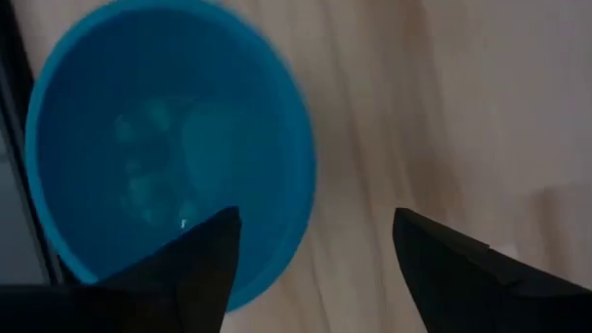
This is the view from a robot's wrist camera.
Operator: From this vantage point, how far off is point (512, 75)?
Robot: 0.16 meters
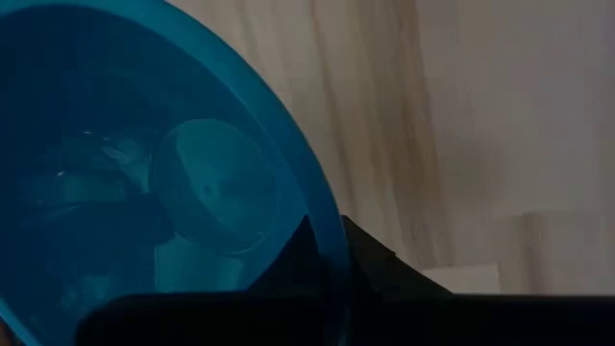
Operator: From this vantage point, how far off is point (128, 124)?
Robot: 0.13 meters
